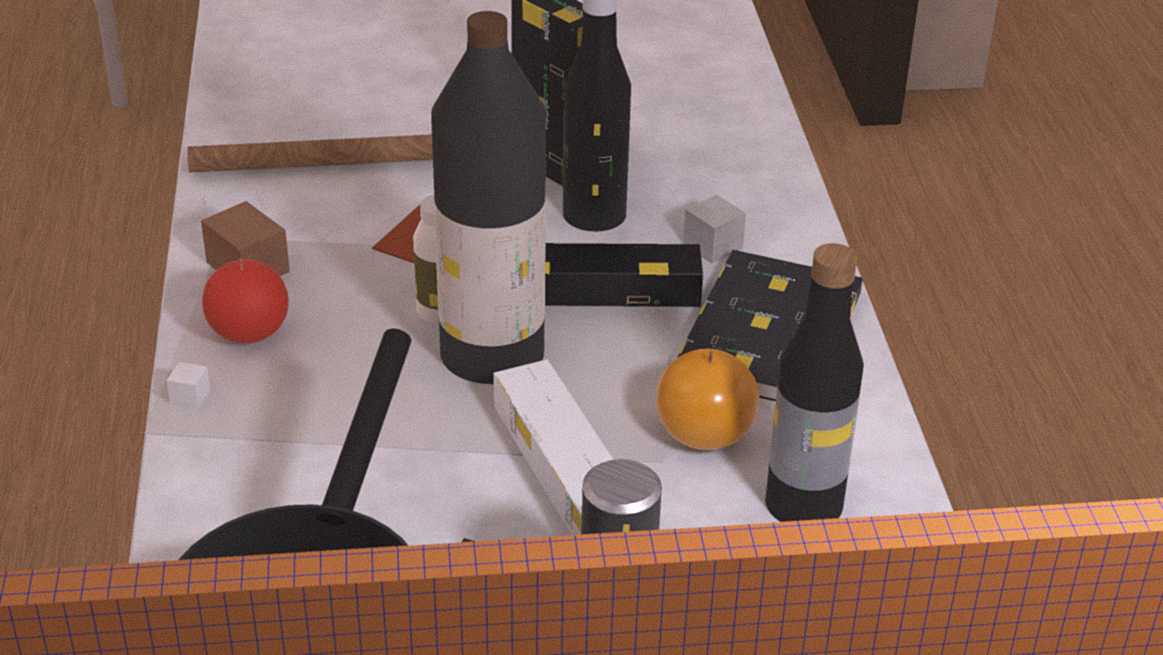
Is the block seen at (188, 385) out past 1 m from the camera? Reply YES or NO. YES
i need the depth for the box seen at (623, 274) 1.55 m
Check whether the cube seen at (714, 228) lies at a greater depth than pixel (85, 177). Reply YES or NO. NO
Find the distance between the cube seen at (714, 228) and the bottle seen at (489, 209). 0.29 m
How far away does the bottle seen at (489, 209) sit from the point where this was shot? 1.38 m
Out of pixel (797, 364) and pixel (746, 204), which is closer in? Pixel (797, 364)
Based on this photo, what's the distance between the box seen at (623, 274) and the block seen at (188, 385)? 0.38 m
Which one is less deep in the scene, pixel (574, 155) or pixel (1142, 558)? Pixel (1142, 558)
